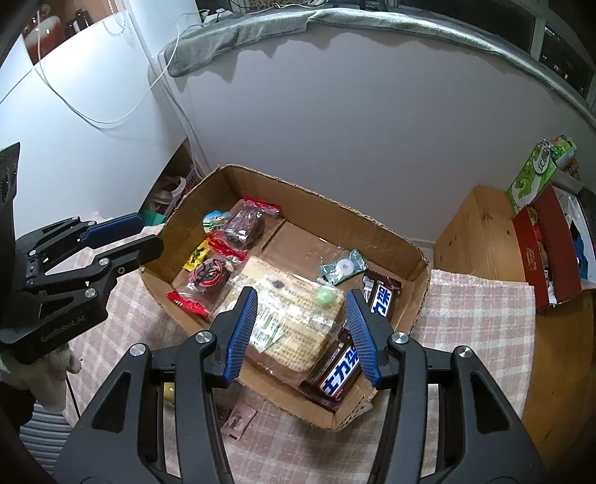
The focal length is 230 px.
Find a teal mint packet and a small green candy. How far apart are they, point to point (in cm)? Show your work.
Teal mint packet: at (342, 267), depth ≈ 22.9 cm
Small green candy: at (323, 297), depth ≈ 19.1 cm
Offset across the image ≈ 3.1 cm
Depth offset = 22.9 − 19.1 = 3.8 cm
Distance = √(offset across the image² + depth offset²) = √(3.1² + 3.8²) = 4.9 cm
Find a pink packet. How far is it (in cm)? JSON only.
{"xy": [237, 418], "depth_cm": 17.2}
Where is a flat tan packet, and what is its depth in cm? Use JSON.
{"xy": [294, 317], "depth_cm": 18.7}
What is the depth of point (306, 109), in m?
0.518
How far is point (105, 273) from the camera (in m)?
0.097
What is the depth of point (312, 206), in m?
0.231
